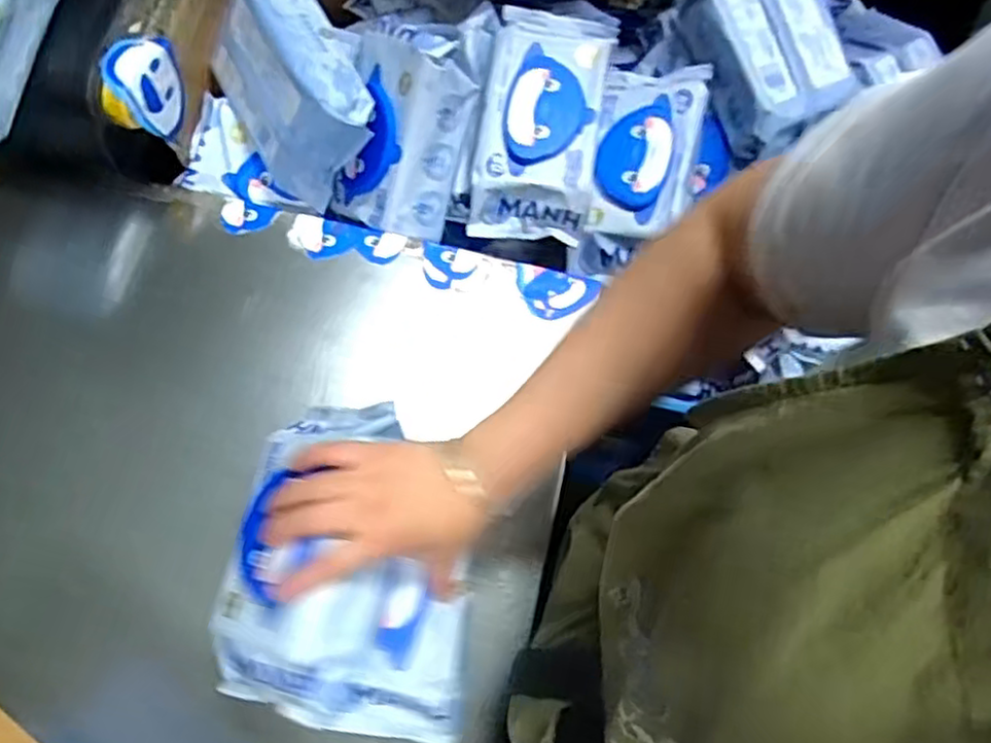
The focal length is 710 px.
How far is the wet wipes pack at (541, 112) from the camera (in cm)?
65.7
